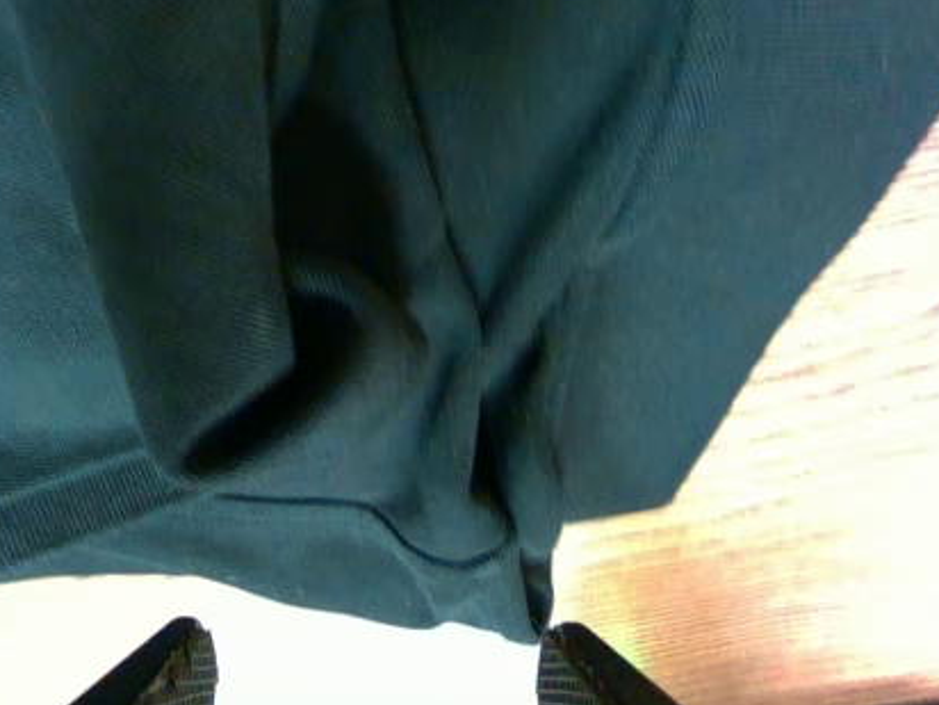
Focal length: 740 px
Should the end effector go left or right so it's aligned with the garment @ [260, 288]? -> Left.
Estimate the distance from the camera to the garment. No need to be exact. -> 4in.
